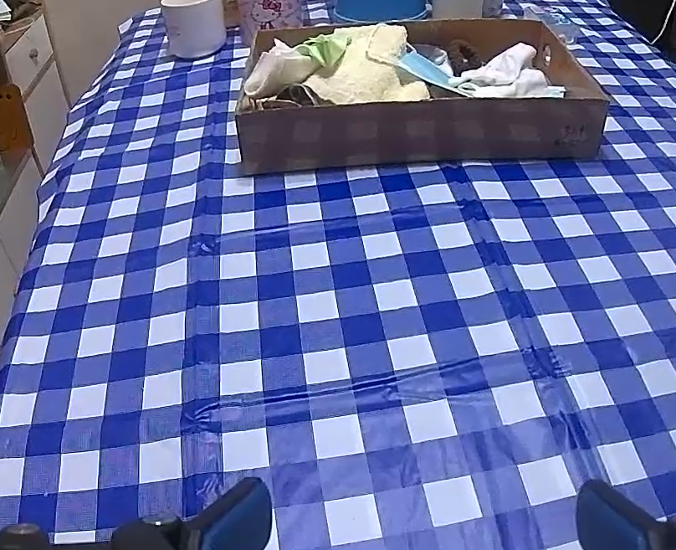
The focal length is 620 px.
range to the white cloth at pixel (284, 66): 55 centimeters
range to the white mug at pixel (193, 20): 75 centimeters
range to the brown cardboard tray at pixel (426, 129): 54 centimeters
